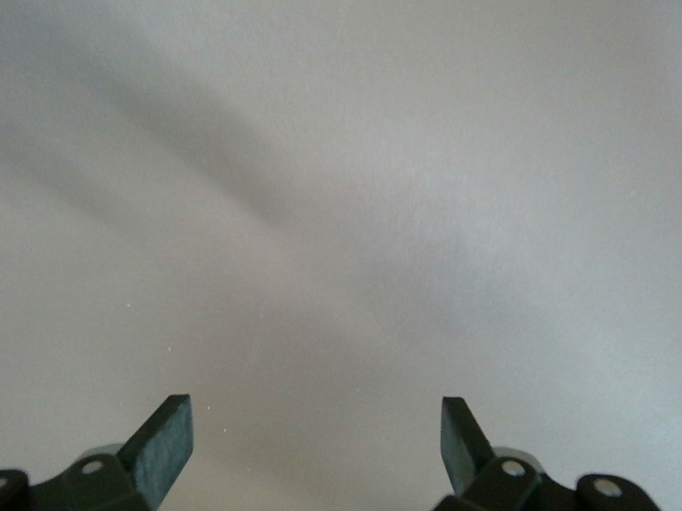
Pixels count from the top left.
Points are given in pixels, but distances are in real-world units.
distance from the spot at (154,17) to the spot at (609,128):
0.290 m
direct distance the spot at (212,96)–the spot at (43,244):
0.140 m
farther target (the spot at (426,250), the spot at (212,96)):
the spot at (426,250)
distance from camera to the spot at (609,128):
0.286 m
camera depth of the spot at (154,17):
0.226 m
